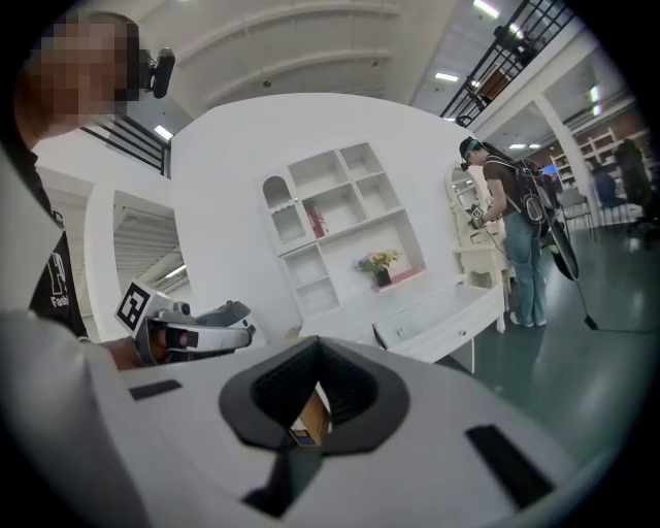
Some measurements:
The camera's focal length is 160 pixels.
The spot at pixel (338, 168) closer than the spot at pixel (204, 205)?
Yes.
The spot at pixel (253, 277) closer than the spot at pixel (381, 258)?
No.
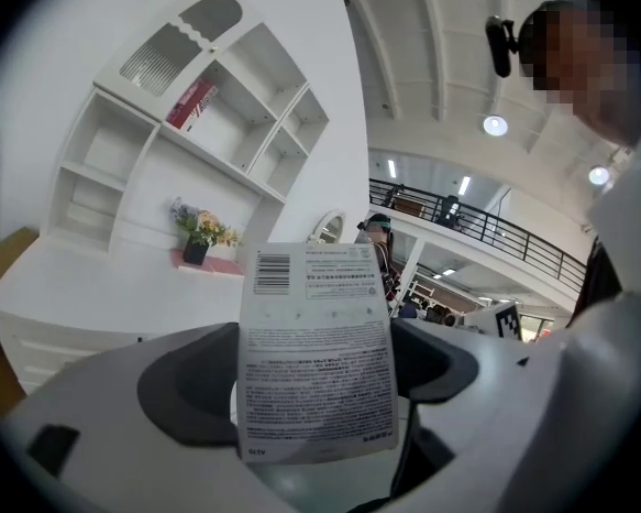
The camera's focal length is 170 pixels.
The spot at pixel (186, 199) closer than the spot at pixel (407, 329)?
No.
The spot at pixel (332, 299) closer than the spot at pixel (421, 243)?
Yes.
